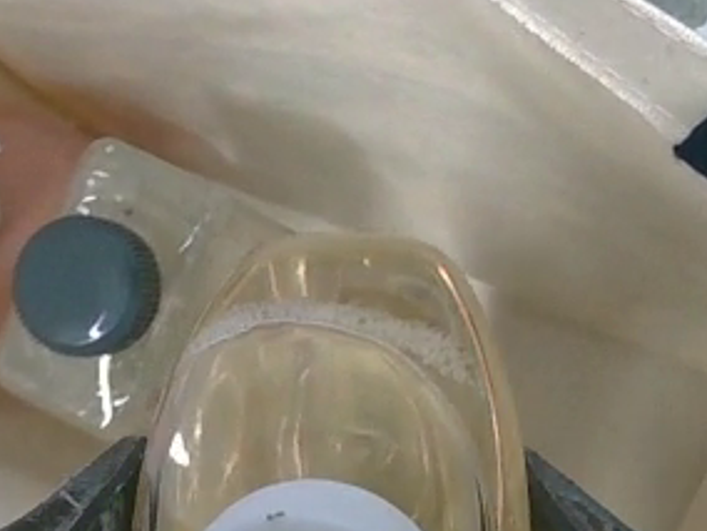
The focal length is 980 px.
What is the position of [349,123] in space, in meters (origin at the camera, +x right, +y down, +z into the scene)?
(-0.001, -0.044, 0.309)

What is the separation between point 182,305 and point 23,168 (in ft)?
0.28

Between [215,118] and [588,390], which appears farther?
[588,390]

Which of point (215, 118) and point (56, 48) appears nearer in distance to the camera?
point (56, 48)

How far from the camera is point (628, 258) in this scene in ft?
1.04

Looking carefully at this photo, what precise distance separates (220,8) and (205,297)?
0.238 ft

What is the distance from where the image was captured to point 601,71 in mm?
181

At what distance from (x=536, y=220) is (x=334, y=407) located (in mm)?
217

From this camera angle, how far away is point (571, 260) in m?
0.35

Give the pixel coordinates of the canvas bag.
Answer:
(374, 46)

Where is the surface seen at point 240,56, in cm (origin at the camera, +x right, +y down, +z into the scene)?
(-3.2, -5.8, 27.8)

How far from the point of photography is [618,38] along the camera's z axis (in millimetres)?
171

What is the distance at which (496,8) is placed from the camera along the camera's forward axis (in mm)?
189

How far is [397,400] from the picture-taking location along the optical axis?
0.12 m

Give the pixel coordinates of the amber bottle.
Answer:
(334,469)

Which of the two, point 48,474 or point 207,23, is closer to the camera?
point 207,23

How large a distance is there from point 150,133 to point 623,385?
0.695ft

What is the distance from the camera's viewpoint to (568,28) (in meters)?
0.18

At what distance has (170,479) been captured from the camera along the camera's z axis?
0.400 feet
